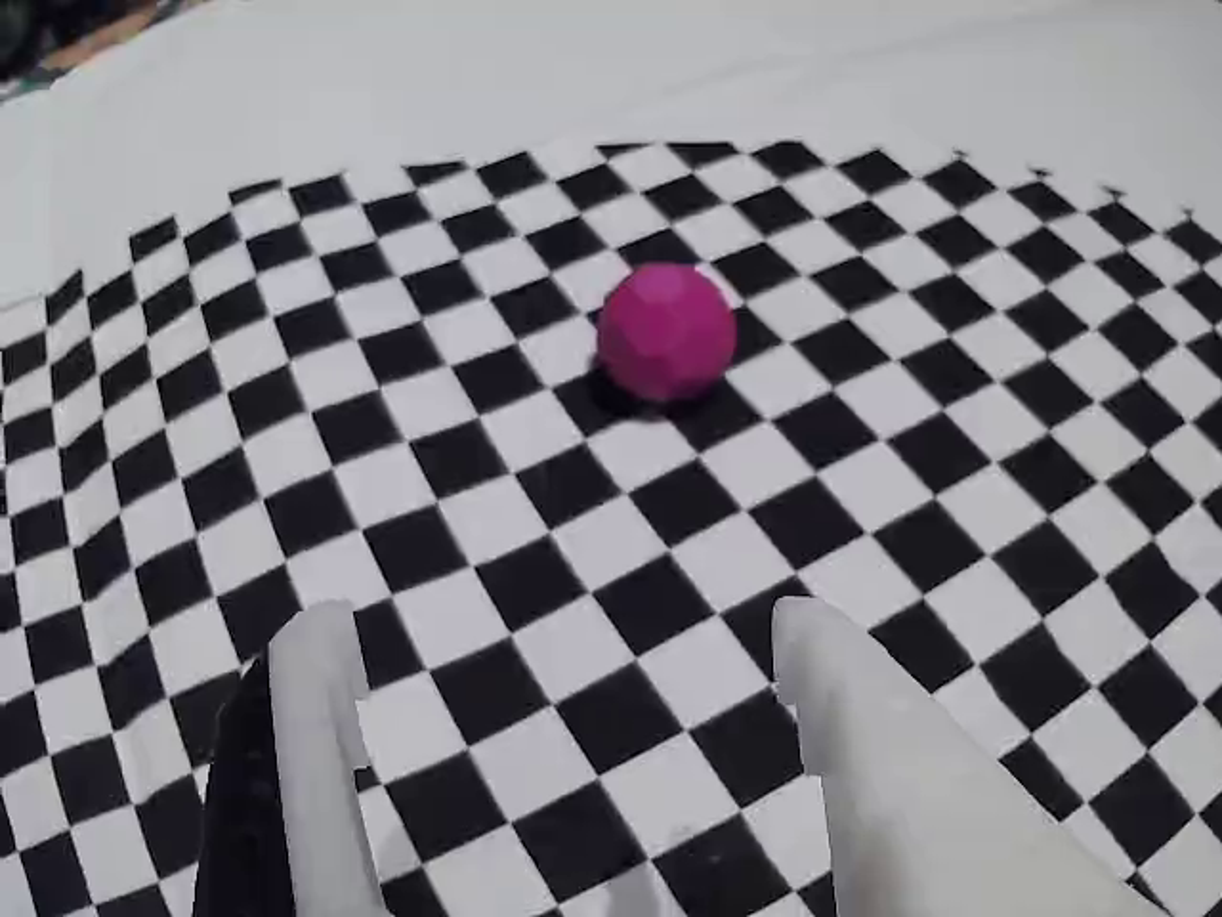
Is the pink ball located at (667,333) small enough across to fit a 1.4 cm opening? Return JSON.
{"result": false}
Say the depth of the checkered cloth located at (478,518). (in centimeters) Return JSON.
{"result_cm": 24.0}
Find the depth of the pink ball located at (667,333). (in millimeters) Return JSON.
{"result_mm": 240}
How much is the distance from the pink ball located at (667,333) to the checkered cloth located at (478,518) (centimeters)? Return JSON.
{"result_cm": 6.1}
